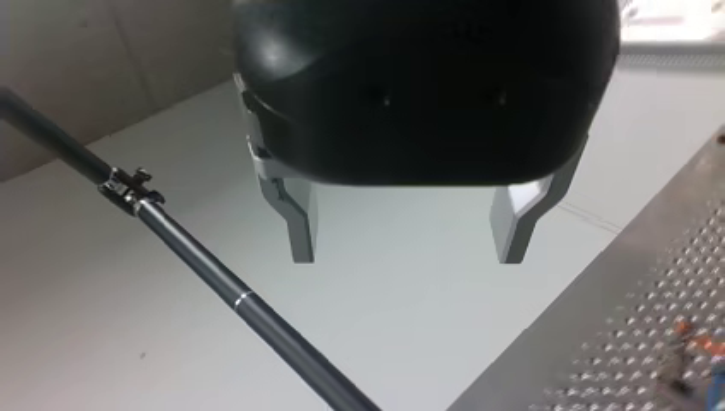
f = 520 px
In the real scene, the surface at 28,149 and the surface at 147,370 are separated by 4 feet, point to point.
From the lens, the surface at 358,208 is about 6 feet away.
From where the picture was taken, the surface at 147,370 is about 4 feet away.
